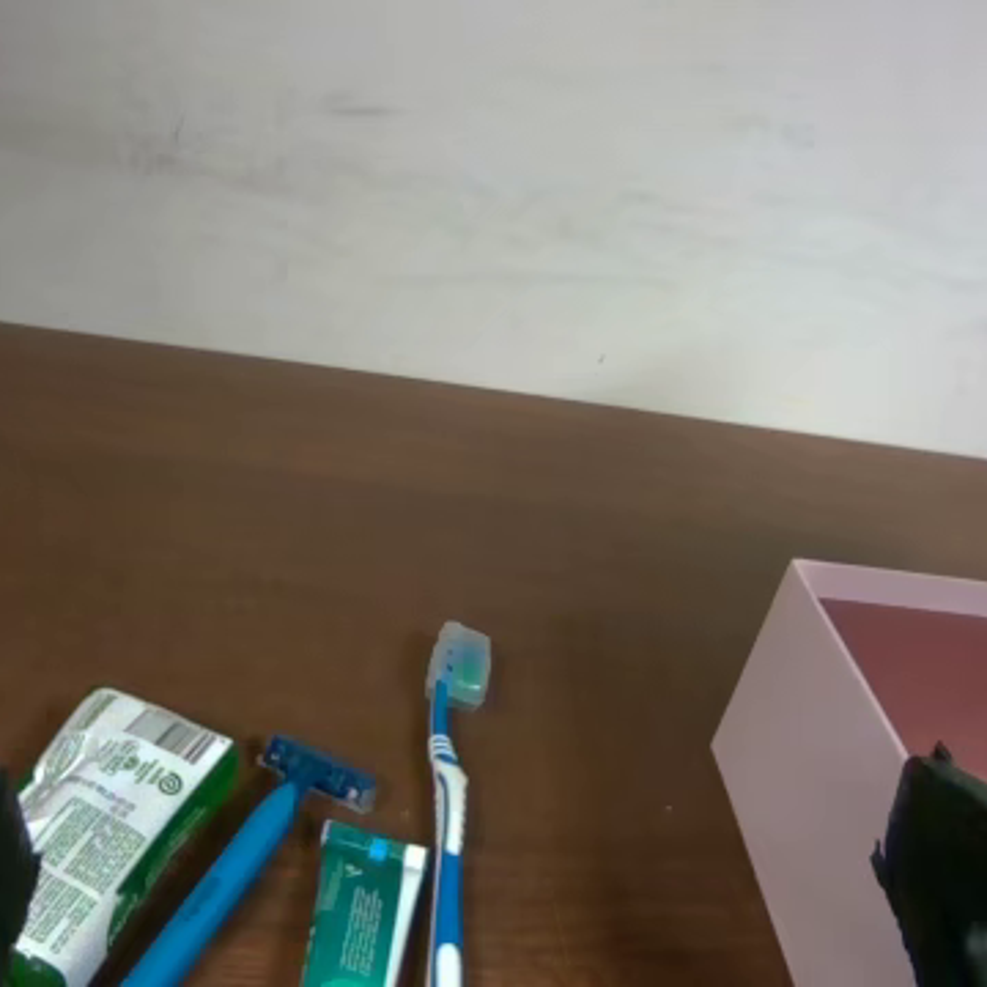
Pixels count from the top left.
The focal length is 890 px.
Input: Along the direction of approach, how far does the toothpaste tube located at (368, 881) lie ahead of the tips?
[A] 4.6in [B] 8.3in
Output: A
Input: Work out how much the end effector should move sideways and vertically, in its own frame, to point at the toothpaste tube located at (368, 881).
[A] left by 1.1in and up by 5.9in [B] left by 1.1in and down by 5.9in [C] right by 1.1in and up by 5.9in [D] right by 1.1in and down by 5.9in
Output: B
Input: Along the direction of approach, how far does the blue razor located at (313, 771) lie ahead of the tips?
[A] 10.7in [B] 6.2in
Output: B
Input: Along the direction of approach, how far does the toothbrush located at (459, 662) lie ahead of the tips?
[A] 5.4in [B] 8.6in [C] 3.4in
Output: B
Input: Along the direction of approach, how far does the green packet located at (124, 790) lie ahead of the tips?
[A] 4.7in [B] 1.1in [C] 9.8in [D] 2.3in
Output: A
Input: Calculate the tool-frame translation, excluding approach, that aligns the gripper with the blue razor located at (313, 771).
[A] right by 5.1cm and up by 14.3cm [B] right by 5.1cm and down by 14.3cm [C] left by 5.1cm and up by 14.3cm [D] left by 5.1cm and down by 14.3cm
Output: D
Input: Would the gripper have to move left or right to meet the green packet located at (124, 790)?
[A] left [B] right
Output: A
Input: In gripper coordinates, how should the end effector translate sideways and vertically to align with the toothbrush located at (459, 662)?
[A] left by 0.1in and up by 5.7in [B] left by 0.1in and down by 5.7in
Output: B
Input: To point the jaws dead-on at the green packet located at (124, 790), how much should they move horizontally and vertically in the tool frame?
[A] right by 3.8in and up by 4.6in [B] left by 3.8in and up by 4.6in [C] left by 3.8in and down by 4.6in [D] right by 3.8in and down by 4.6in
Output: C
